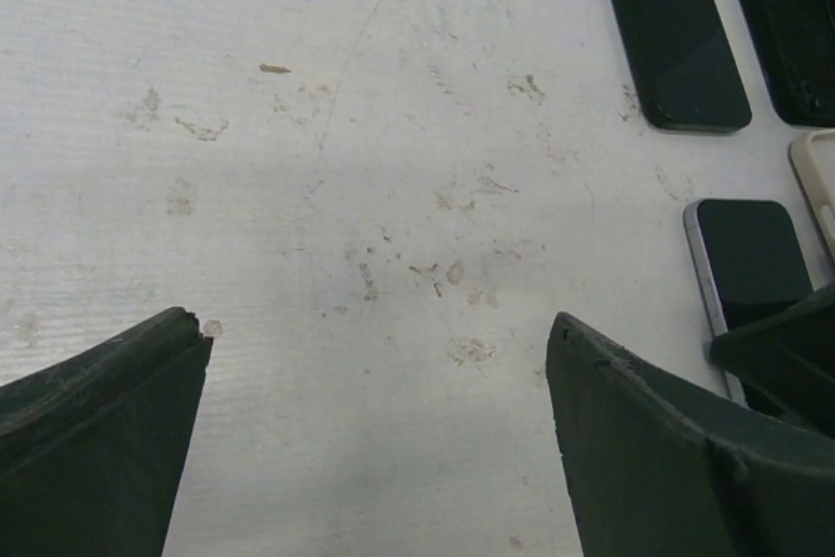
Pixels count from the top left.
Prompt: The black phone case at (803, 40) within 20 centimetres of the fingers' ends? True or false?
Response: False

